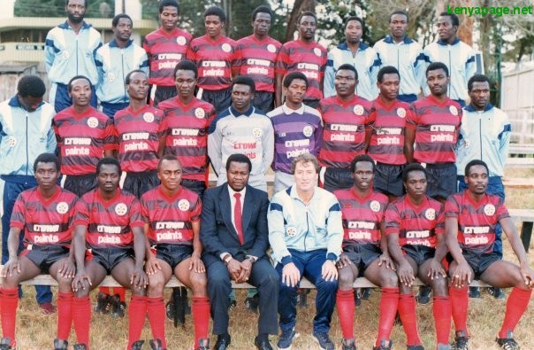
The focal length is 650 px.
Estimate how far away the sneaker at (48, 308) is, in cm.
609.4
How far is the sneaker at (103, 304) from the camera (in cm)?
612.1
